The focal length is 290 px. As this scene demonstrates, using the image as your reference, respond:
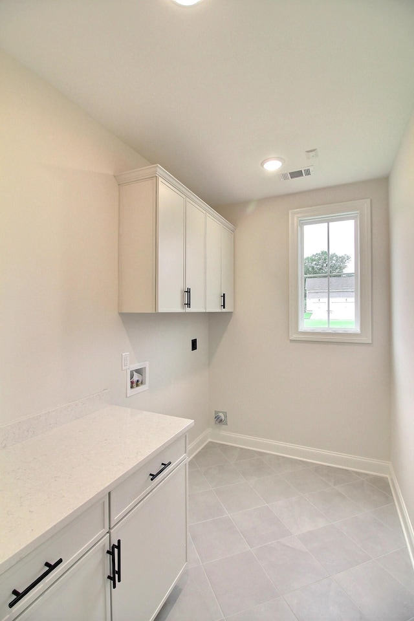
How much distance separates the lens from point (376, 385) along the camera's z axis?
2619 mm

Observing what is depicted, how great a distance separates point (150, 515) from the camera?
4.07 feet

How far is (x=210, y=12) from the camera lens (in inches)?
45.4

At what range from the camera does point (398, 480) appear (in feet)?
7.27

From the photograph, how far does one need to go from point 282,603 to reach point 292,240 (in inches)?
106

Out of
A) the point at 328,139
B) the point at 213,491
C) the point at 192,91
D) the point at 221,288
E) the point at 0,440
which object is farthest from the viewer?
the point at 221,288

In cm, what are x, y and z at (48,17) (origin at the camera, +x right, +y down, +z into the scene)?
(-65, -121, 118)

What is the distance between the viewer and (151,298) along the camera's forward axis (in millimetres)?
1863

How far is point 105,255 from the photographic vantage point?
1.87 m

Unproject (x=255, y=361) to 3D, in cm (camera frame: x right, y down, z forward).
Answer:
(52, 55, 312)

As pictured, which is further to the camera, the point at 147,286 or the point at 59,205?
the point at 147,286

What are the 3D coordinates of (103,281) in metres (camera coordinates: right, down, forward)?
(-0.67, -0.19, 1.84)

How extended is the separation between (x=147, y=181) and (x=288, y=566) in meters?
2.49

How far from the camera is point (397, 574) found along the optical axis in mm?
1596

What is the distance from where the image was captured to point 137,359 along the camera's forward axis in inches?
84.7

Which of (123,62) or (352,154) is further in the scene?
(352,154)

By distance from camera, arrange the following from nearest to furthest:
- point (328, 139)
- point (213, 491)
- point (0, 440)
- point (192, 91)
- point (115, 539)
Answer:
point (115, 539), point (0, 440), point (192, 91), point (328, 139), point (213, 491)

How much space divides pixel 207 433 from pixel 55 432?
216 centimetres

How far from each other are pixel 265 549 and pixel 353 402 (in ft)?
4.92

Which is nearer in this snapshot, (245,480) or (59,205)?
(59,205)

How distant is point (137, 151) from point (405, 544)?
10.6 ft

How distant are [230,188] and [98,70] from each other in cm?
158

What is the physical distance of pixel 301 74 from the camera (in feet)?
4.75
